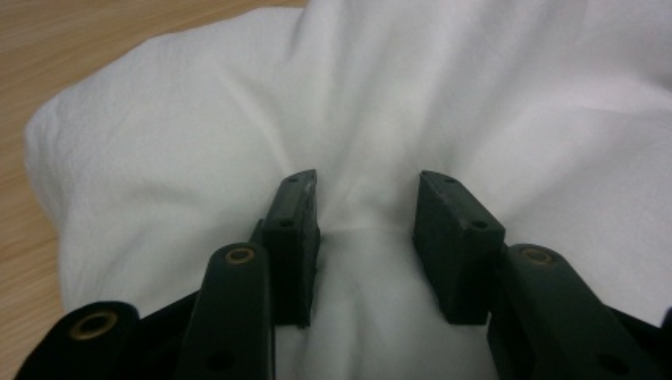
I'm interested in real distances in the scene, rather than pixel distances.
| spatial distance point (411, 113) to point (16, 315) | 18 cm |
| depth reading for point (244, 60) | 15 cm |
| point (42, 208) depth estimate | 16 cm |
